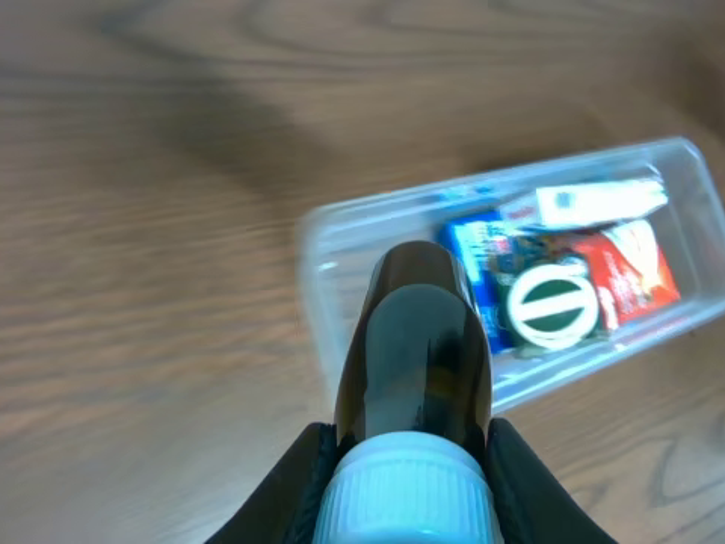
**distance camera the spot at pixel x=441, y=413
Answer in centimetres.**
8.7 centimetres

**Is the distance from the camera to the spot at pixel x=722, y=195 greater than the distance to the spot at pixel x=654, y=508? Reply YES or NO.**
YES

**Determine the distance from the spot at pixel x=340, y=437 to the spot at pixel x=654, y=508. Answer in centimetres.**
44.5 centimetres

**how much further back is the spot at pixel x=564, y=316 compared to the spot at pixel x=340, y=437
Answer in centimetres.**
23.8 centimetres

